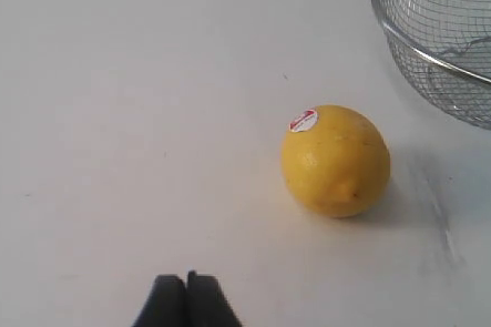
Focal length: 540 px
- Would a sideways shift to the camera's left take the gripper toward or away from the lemon?
- Away from
- Which sideways error, right or left from the camera's view, does the lemon have when the gripper is the reference?
- Right
